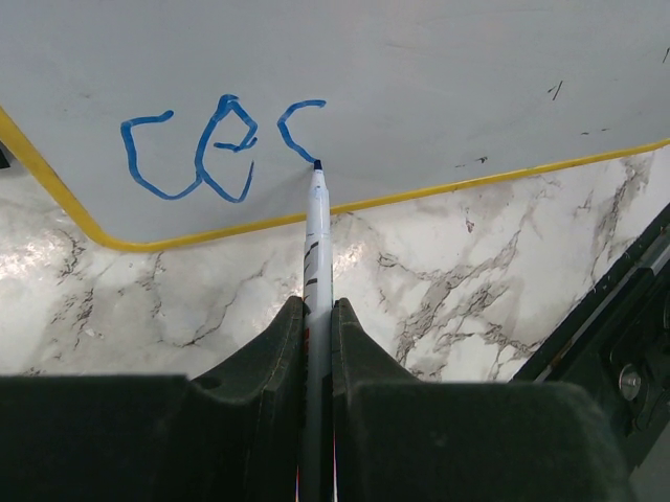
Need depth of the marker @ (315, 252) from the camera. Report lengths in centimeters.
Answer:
around 14.0 centimeters
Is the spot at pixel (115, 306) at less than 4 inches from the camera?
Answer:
no
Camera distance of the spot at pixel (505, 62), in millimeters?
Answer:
around 134 millimeters
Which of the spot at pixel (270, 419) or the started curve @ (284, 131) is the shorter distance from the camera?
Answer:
the spot at pixel (270, 419)
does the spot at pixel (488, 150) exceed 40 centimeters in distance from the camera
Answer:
no
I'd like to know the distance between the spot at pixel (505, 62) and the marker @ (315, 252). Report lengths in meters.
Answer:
around 0.089 meters
